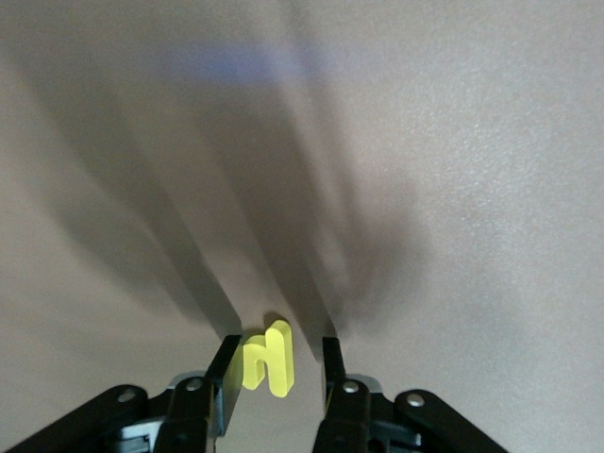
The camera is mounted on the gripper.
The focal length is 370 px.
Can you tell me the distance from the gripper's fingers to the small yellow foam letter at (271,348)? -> 19 millimetres from the fingertips.
